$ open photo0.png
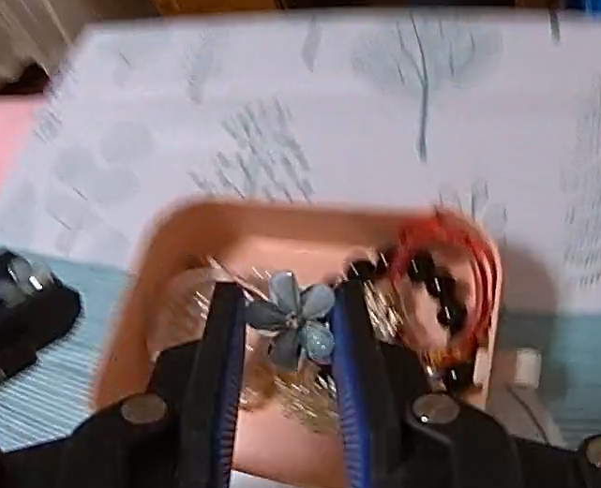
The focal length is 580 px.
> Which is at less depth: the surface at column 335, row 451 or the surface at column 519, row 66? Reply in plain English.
That's the surface at column 335, row 451.
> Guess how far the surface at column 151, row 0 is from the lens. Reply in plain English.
The surface at column 151, row 0 sits about 133.1 centimetres away.
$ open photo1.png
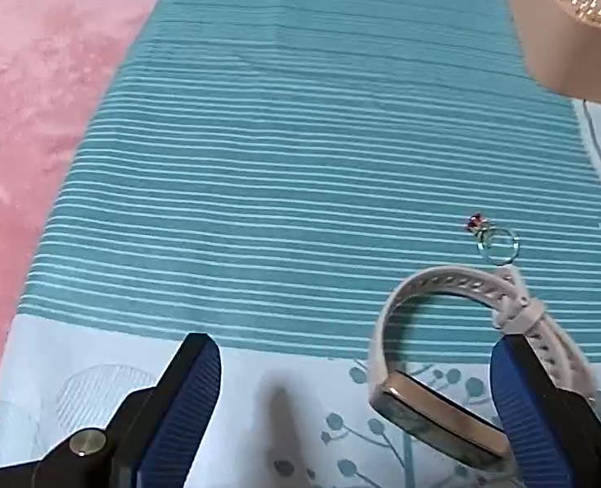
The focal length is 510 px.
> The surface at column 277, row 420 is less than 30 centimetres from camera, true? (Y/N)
Y
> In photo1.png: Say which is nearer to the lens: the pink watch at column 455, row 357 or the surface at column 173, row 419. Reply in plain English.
Looks like the surface at column 173, row 419.
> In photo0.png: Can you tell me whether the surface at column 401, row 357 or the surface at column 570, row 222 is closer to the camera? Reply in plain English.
The surface at column 401, row 357, it seems.
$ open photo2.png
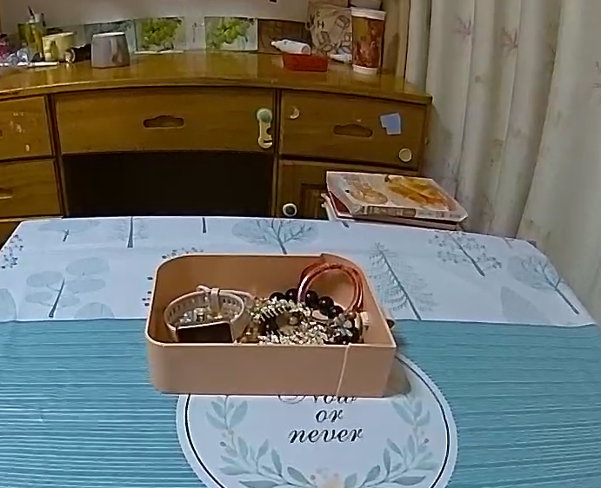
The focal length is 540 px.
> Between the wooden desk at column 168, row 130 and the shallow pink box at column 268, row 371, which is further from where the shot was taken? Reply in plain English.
The wooden desk is more distant.
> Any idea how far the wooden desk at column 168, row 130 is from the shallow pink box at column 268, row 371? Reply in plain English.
90.6 centimetres or so.
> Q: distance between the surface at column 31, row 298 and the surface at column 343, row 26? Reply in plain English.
About 125.4 centimetres.
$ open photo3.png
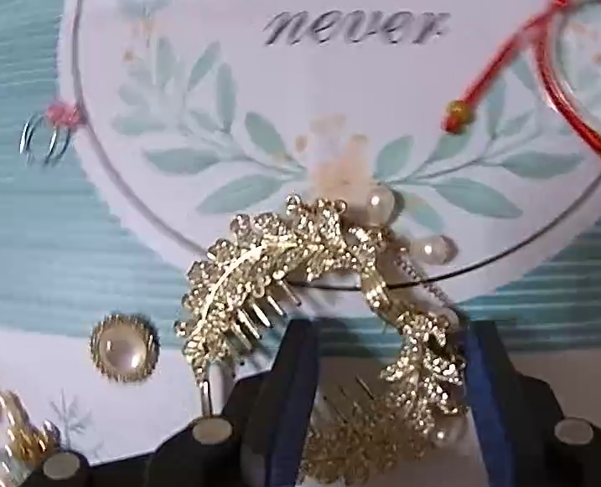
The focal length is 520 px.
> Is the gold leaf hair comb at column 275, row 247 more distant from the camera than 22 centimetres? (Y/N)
N
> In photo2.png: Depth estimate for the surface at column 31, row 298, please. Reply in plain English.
46.3 centimetres, roughly.
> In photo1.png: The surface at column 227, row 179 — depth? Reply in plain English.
19.4 centimetres.
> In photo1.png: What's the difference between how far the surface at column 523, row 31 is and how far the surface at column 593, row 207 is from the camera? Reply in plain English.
Looks like 4.3 centimetres.
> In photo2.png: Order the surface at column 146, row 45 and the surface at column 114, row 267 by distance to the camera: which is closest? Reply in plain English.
The surface at column 114, row 267 is in front.
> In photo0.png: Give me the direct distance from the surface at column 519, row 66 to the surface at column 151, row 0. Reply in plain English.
approx 123.8 centimetres
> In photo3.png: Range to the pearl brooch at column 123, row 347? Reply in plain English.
About 13.7 centimetres from the camera.
